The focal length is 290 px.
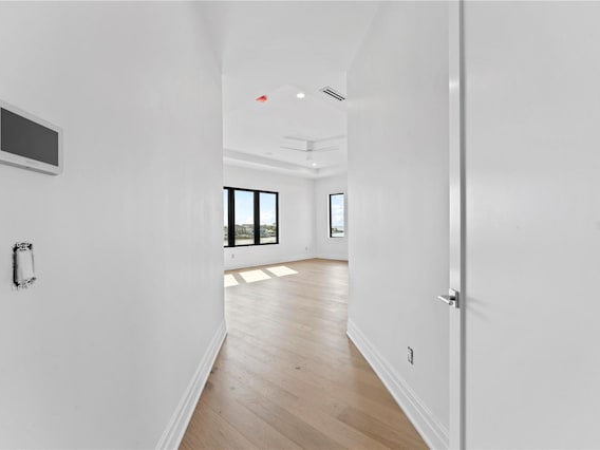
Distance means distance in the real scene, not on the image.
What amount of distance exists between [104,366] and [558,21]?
1542 millimetres

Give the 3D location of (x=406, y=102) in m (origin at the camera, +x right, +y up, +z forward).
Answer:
(0.65, 0.75, 1.75)

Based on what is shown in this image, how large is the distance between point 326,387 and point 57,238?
1.83m

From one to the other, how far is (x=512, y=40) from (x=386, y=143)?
49.9 inches

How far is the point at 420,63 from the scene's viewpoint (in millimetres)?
1571

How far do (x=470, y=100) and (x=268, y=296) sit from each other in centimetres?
393

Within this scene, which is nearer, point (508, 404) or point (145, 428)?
point (508, 404)

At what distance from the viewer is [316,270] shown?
672 cm

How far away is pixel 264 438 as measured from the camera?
1497 mm

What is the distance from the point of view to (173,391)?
1.46 metres

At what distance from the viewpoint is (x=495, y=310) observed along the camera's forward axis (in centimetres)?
86

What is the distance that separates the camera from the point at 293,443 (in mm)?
1472

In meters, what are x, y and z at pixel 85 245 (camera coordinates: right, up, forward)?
(-0.64, -0.06, 0.84)

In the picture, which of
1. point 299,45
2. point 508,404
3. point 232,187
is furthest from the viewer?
point 232,187

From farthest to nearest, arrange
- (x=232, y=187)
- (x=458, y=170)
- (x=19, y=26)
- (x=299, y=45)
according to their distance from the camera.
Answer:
(x=232, y=187)
(x=299, y=45)
(x=458, y=170)
(x=19, y=26)

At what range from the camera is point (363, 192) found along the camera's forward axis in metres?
2.52

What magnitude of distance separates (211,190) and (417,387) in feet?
6.83

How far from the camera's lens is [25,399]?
0.64 meters

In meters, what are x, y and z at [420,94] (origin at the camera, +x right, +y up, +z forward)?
(0.67, 0.72, 1.58)

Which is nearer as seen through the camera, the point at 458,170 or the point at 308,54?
the point at 458,170

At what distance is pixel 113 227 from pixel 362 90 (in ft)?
7.43

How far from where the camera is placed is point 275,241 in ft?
26.9

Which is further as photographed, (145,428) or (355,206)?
(355,206)
